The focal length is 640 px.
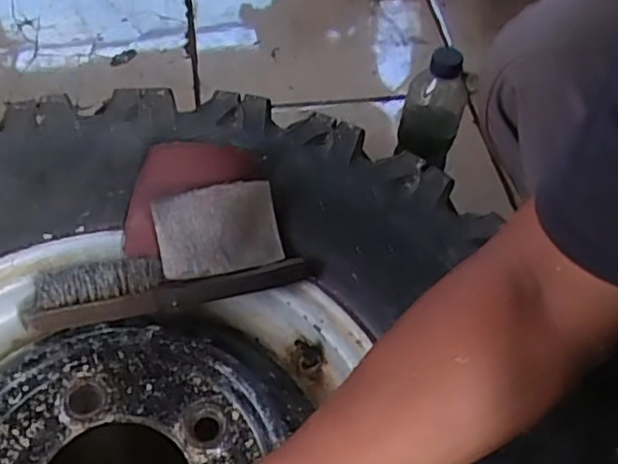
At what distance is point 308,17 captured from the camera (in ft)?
3.353

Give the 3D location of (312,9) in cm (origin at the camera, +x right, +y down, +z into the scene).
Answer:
(0.5, -35.5, 102.6)

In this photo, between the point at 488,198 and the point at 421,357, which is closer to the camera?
the point at 421,357

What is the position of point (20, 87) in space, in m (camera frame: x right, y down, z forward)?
(-0.423, -0.212, 0.941)

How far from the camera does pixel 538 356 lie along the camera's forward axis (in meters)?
0.333

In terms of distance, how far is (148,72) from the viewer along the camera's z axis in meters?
0.991

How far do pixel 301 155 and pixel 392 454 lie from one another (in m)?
0.325

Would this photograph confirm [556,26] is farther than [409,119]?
No

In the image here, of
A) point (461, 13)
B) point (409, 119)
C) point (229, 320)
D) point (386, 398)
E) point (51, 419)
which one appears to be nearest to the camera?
point (386, 398)

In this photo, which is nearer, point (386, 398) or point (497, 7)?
point (386, 398)

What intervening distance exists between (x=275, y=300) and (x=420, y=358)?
0.750 feet

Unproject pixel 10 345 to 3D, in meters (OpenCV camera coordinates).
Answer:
(-0.258, 0.098, 0.556)

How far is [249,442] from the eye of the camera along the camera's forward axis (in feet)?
1.604

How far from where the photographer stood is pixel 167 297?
0.521 m

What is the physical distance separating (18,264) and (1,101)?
1.569 ft

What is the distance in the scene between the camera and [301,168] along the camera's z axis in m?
0.581

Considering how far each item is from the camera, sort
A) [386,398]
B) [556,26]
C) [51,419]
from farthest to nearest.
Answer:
[51,419] > [556,26] > [386,398]

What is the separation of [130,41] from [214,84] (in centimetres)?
22.3

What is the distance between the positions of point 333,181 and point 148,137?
0.576 ft

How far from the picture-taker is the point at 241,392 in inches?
19.59

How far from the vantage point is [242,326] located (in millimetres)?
567

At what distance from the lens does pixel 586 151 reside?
1.012 ft

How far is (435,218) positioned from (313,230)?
116mm
